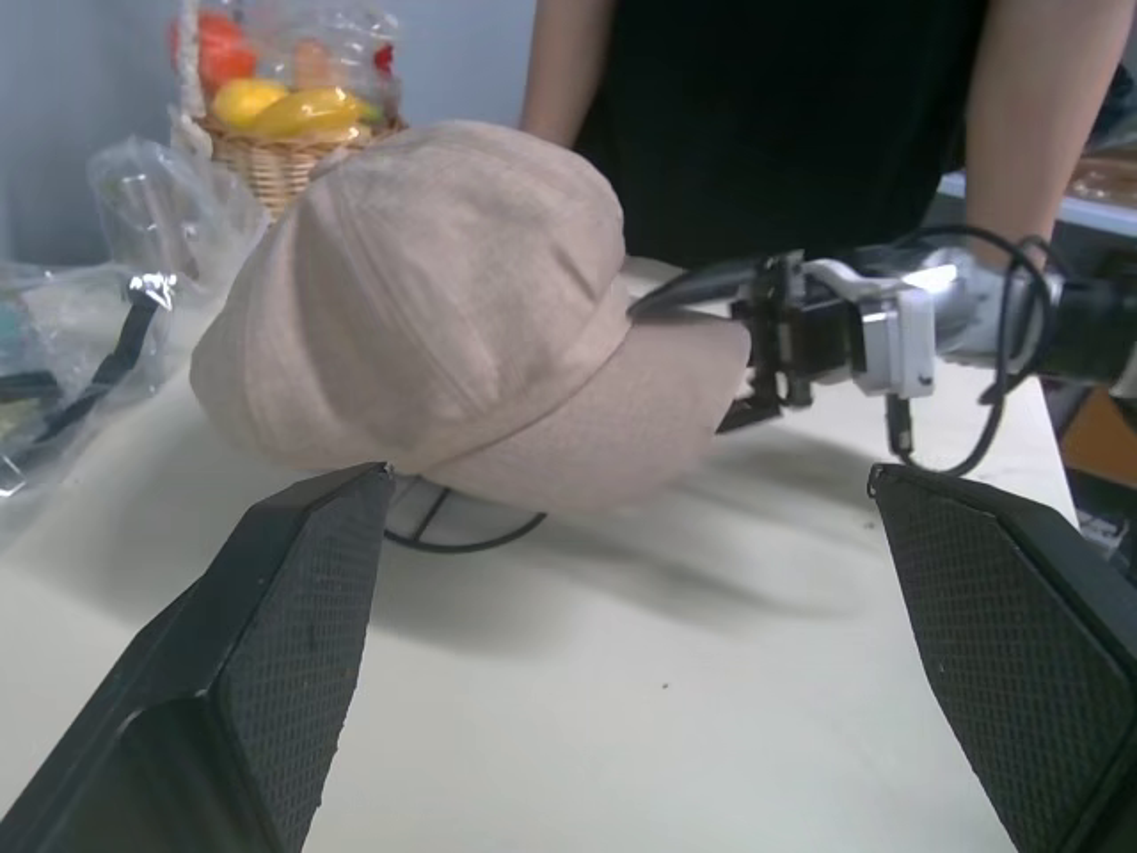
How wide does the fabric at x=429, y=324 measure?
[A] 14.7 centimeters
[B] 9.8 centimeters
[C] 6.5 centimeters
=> A
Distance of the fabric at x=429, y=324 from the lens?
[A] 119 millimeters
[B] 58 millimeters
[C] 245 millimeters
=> C
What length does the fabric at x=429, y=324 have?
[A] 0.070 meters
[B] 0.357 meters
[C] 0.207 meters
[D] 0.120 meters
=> C
